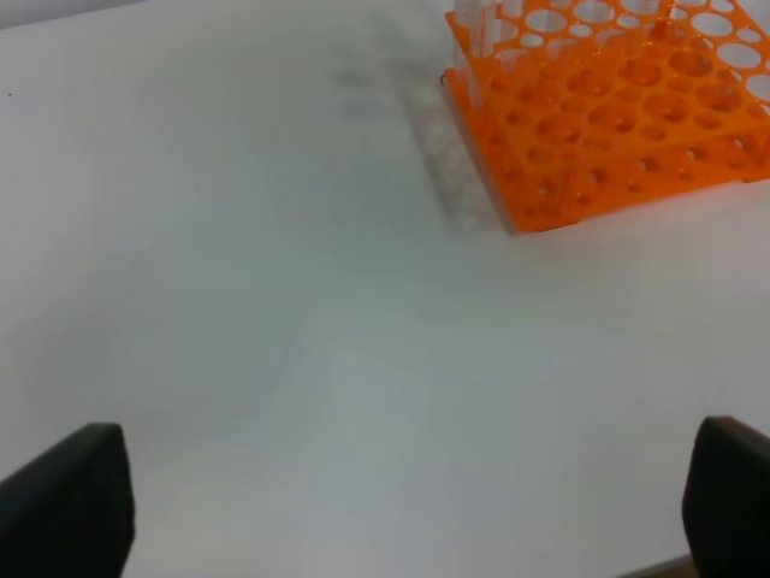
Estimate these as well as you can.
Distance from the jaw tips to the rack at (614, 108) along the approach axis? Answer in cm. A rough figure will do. about 33 centimeters
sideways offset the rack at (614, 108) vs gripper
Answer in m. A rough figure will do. 0.13 meters to the right
